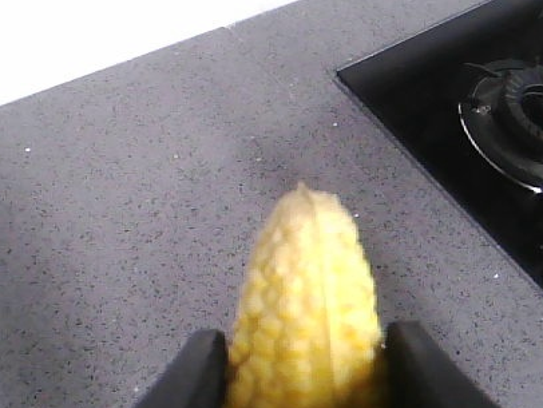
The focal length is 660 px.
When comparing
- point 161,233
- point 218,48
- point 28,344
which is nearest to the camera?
point 28,344

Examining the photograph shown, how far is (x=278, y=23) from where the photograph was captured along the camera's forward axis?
691mm

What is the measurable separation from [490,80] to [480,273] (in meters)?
0.208

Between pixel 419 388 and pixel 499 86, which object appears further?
pixel 499 86

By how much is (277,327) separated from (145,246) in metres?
0.423

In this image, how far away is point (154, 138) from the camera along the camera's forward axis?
566 millimetres

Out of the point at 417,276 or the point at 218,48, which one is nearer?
the point at 417,276

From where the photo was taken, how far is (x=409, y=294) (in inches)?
20.72

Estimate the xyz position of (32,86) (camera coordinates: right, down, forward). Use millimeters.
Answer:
(-197, -97, 561)

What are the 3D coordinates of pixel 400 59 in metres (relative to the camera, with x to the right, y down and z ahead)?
(0.135, -0.152, 0.689)

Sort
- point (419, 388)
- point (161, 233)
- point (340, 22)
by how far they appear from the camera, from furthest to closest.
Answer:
point (340, 22), point (161, 233), point (419, 388)

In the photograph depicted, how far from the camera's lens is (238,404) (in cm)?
9.5

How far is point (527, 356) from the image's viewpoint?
0.515m

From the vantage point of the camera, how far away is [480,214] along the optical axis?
583mm

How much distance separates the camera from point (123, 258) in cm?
50.3

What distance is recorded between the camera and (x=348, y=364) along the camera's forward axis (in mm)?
99

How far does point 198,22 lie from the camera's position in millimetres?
645

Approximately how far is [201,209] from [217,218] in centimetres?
1.5

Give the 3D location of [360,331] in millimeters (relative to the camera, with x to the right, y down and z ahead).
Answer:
(14, 20, 105)

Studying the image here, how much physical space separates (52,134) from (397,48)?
1.193 ft

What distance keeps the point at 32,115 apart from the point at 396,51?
1.206 feet

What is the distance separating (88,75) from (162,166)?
11.2cm

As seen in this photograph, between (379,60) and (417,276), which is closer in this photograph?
(417,276)
